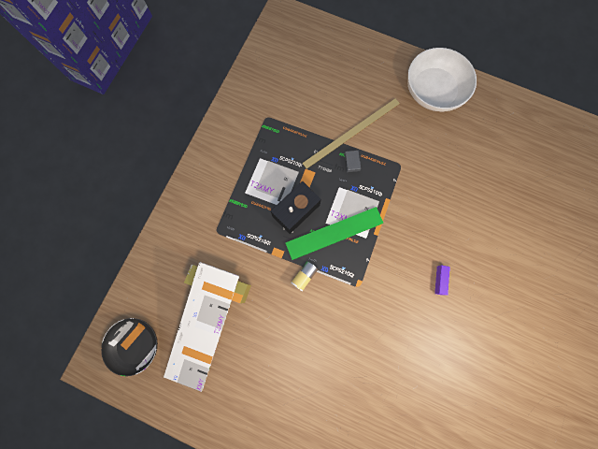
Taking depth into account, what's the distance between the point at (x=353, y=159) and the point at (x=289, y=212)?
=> 174 mm
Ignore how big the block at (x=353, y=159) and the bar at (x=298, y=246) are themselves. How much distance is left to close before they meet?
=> 80 mm
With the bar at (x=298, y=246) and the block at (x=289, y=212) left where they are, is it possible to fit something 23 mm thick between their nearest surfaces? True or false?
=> false
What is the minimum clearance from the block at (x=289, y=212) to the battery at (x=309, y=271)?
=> 62 mm
